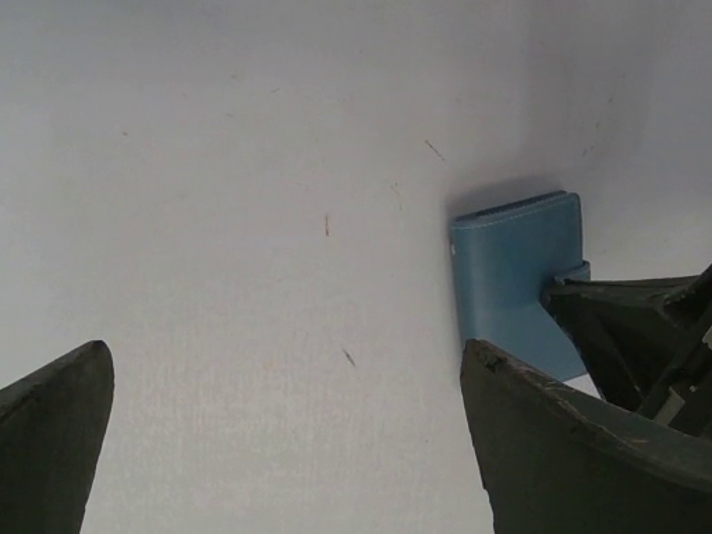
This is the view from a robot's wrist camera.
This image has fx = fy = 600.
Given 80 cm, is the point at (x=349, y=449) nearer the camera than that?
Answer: yep
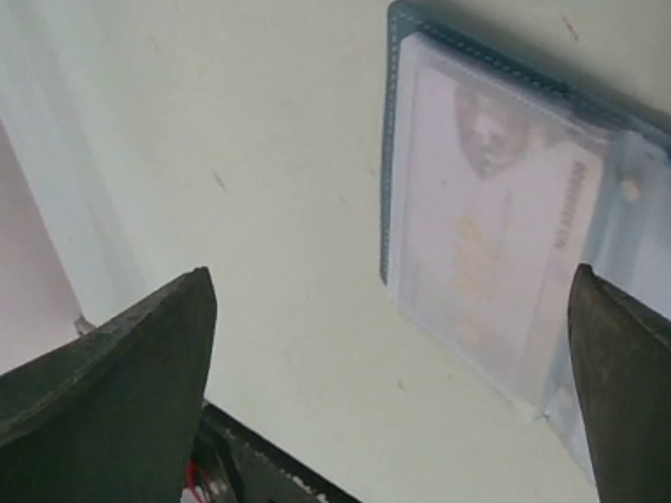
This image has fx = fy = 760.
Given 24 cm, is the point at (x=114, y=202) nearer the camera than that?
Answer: nope
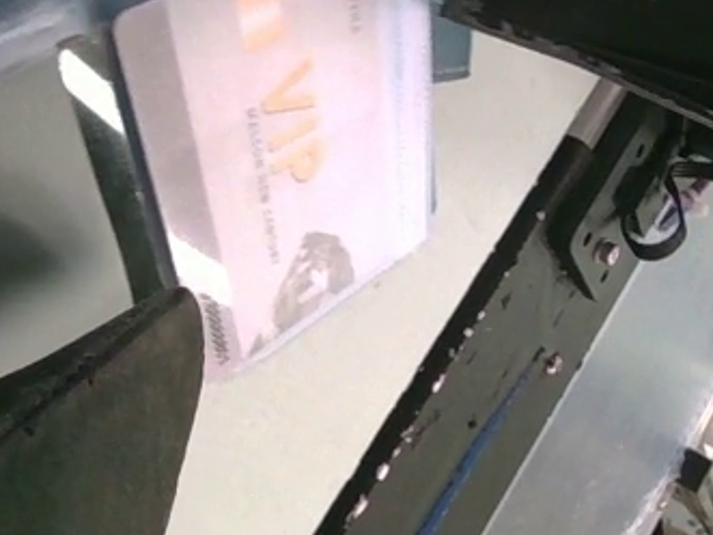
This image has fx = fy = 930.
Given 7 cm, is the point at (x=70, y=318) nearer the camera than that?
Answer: nope
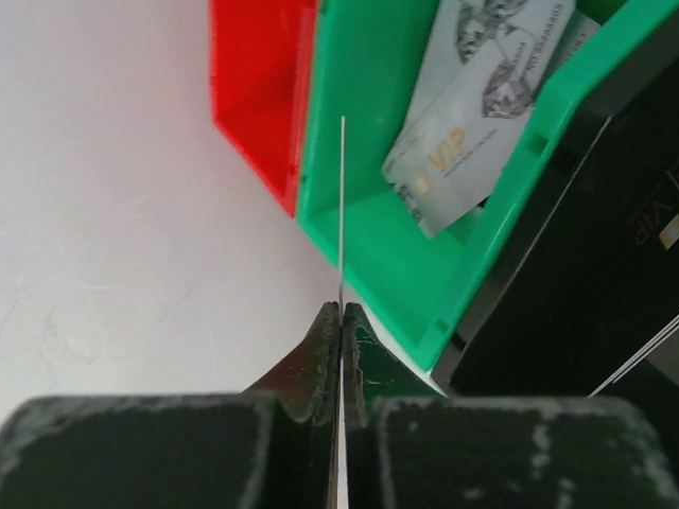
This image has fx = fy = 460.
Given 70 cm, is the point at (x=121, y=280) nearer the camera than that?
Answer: yep
